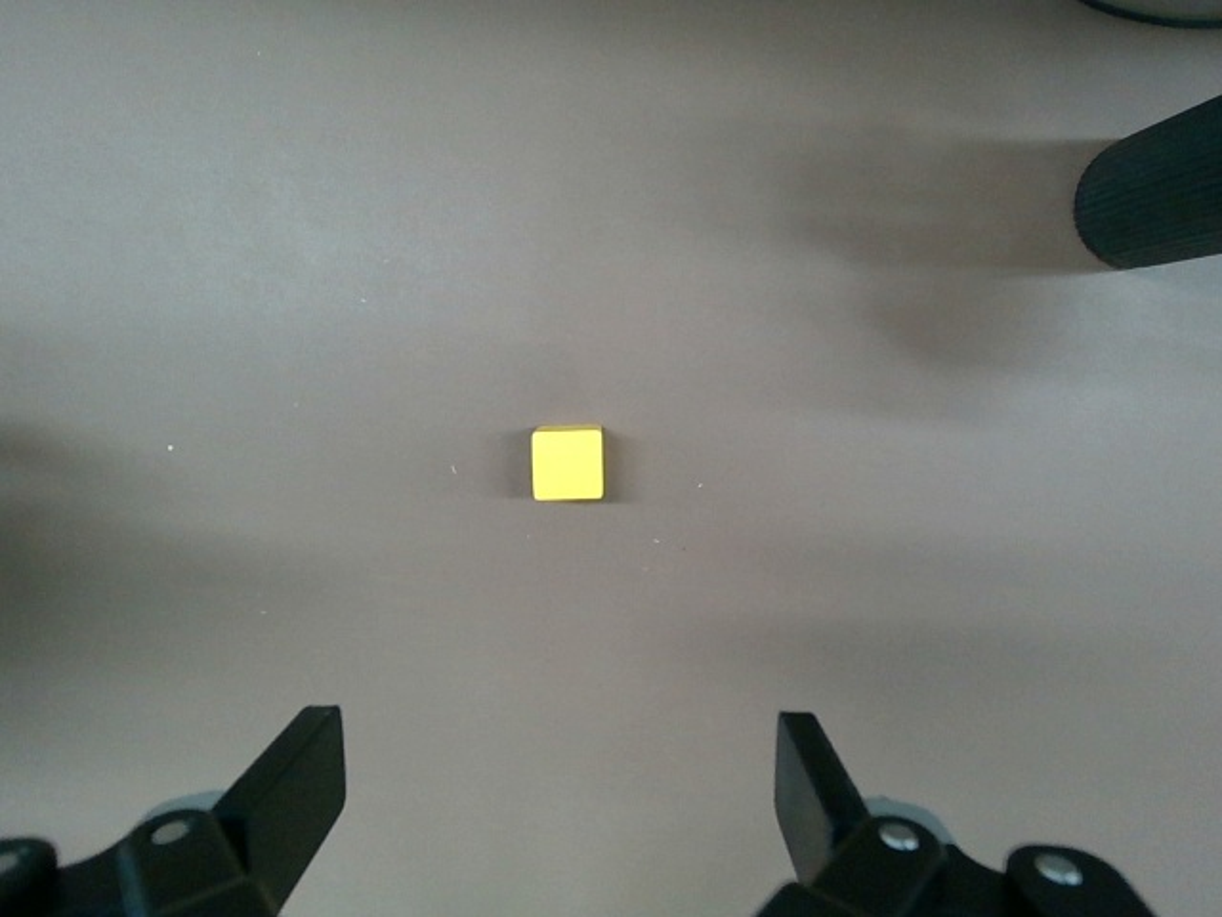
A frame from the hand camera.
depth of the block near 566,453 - 20.7 inches
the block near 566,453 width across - 2.0 inches
